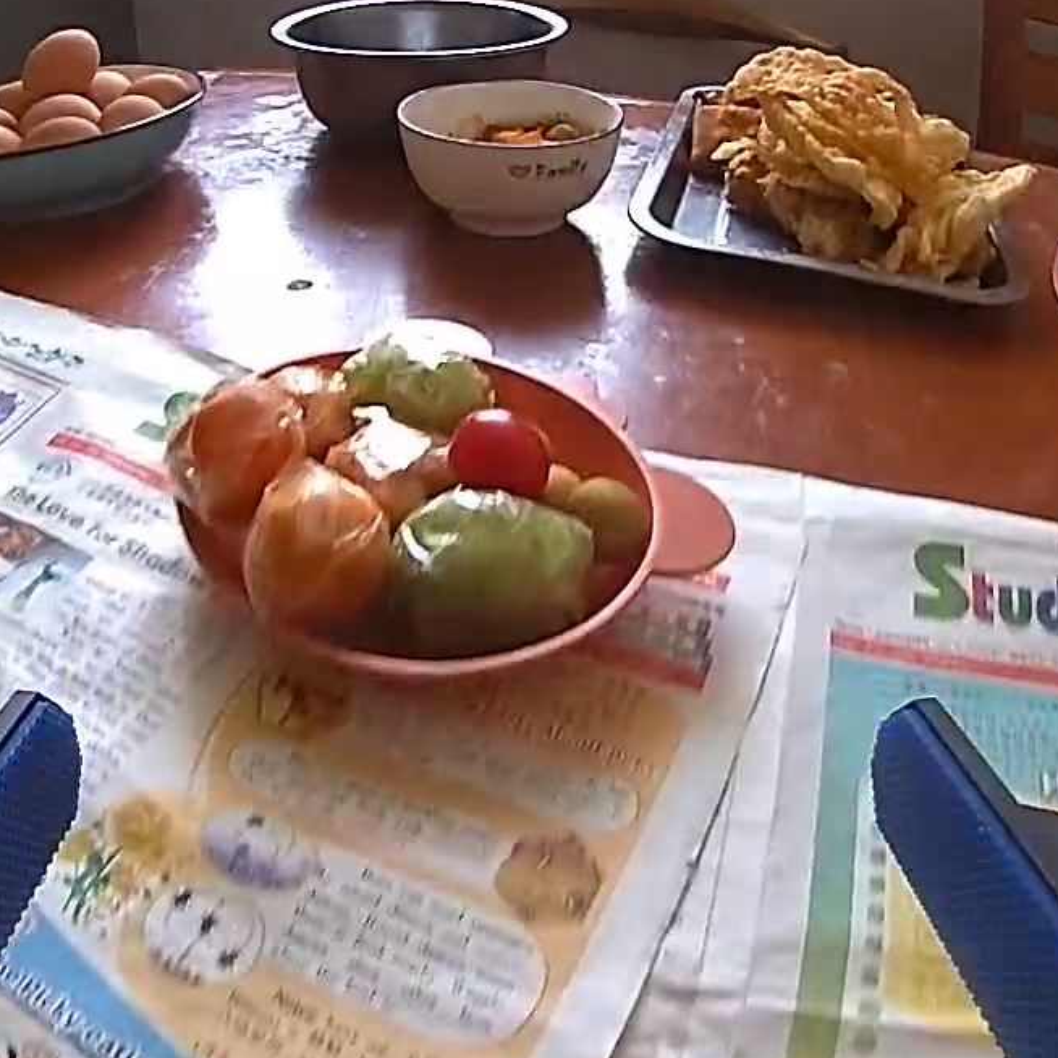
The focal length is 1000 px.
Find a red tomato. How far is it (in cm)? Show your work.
Location: (499, 452)
Edge pixels: (448, 441), (550, 460)
Apparent span = √((550 − 448)² + (460 − 441)²) = 104 px
Physical span ≈ 2.9 cm
Distance = focal length × physical span / apparent span = 1000 × 2.9 / 104 = 27.9 cm
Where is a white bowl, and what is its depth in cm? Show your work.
Location: (499, 188)
Edge pixels: (406, 157), (615, 157)
Apparent span = 615 − 406 = 209 px
Physical span ≈ 10.2 cm
Distance = focal length × physical span / apparent span = 1000 × 10.2 / 209 = 48.8 cm
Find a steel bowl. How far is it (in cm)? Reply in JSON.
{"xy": [364, 57], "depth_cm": 53.8}
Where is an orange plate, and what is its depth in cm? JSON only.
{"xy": [688, 516], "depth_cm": 28.3}
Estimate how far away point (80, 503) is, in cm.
31.9
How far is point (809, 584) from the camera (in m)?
0.291
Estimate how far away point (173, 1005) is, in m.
0.185
